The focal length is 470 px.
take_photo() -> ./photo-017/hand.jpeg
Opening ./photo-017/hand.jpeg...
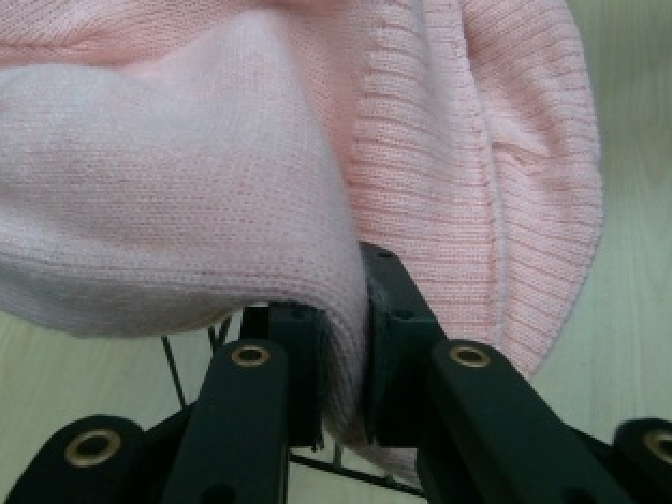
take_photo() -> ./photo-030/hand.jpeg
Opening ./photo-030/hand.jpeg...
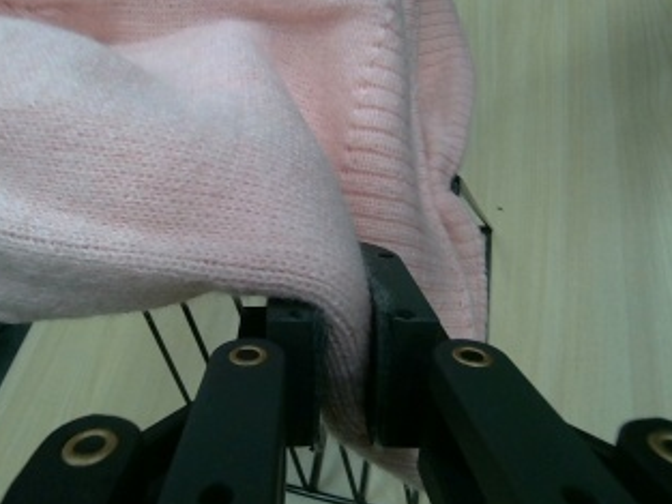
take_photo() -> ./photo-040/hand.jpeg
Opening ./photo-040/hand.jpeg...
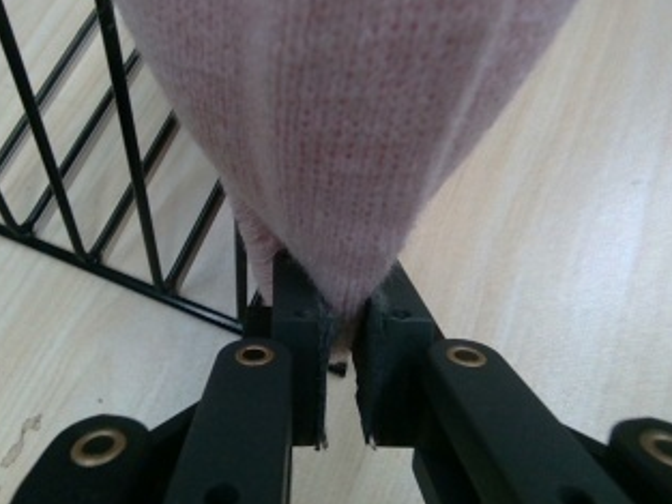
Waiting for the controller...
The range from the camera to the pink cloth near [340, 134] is 61 millimetres.
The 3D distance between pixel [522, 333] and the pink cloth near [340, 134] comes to 114 millimetres.
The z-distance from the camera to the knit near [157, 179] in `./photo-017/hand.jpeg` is 77 millimetres.
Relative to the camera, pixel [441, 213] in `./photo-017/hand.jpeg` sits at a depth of 125 millimetres.
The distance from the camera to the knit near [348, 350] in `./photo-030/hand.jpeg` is 86 millimetres.
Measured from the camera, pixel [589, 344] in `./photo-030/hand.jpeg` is 286 millimetres away.
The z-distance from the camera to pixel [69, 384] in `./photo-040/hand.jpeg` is 150 millimetres.
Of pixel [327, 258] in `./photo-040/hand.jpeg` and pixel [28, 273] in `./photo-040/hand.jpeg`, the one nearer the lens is pixel [327, 258] in `./photo-040/hand.jpeg`.
